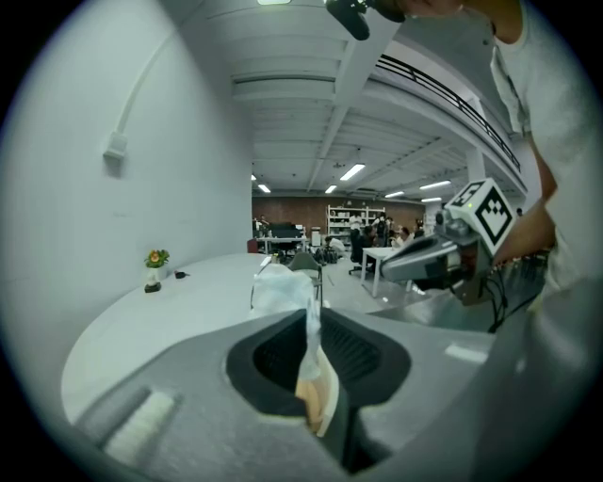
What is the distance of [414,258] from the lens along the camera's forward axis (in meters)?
0.16

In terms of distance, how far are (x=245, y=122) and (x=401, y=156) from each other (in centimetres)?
336.0

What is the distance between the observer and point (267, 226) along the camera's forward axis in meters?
4.16

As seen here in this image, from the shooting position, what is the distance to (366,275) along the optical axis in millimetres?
3110

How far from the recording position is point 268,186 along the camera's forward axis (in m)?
4.40

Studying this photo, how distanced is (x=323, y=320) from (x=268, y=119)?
8.526 ft

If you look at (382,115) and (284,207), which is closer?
(382,115)

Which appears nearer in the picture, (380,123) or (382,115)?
(382,115)

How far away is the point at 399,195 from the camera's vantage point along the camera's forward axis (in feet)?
16.04

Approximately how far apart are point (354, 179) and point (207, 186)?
471.7cm

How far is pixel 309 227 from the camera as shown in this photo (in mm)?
4997

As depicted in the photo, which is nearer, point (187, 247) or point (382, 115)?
point (187, 247)

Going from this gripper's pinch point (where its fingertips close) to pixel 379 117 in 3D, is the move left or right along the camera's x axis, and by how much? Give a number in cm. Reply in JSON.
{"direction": "right", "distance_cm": 107.8}

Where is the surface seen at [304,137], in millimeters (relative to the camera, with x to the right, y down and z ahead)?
(-40, -1903, 2373)

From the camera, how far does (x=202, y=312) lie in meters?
0.35

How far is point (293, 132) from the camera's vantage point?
2185 millimetres

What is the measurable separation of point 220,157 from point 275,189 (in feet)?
12.10

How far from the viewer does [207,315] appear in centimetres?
33.7

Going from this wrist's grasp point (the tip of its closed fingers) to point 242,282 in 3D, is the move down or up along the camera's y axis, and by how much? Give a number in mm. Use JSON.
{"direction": "down", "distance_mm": 146}

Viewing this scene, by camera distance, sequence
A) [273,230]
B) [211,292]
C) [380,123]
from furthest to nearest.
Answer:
[273,230]
[380,123]
[211,292]

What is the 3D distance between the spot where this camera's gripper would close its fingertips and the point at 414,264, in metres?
0.14

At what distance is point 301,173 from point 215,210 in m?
3.71

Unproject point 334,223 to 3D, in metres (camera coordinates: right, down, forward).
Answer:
(1.017, -0.516, 5.064)

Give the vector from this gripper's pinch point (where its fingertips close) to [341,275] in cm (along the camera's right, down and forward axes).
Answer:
(79.5, 82.0, 306.7)

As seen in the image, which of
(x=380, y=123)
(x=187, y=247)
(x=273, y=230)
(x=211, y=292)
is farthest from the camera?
(x=273, y=230)

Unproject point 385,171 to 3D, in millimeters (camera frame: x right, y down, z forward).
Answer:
(2296, -1926, 3610)

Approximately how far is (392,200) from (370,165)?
7.245 feet
